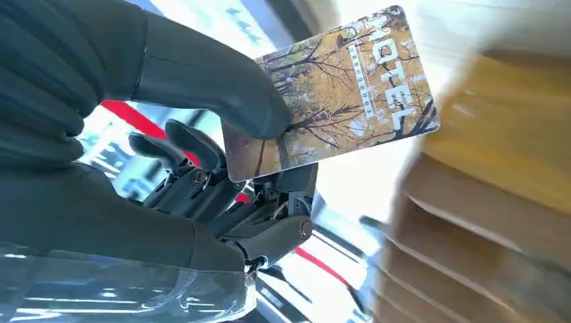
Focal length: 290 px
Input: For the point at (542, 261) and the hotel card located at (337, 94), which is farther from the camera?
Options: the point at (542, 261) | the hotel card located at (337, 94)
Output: the hotel card located at (337, 94)
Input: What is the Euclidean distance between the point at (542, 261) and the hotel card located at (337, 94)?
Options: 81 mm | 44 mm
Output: 81 mm
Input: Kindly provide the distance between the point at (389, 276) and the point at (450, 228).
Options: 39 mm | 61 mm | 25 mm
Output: 39 mm
